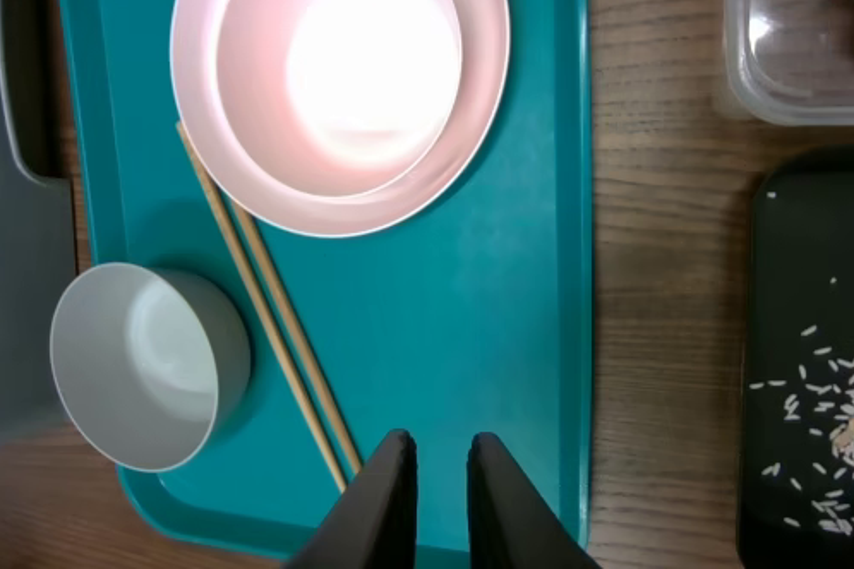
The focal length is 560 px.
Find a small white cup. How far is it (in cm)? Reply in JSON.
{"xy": [148, 331], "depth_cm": 35.9}
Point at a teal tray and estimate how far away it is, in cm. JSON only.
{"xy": [446, 302], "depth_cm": 30.0}
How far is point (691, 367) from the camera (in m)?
0.270
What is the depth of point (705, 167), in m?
0.256
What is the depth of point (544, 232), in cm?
28.0
